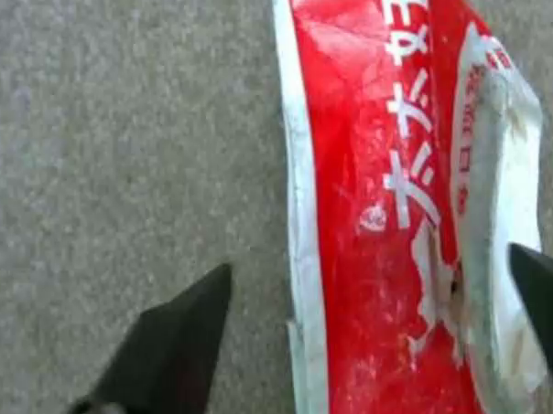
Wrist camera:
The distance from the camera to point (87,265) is 6.5 in.
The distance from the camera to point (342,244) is 6.3 in.
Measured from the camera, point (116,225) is 6.5 in away.
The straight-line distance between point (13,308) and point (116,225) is 1.6 in.
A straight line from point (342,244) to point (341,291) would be 0.5 in long.
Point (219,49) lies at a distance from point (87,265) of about 2.9 in.
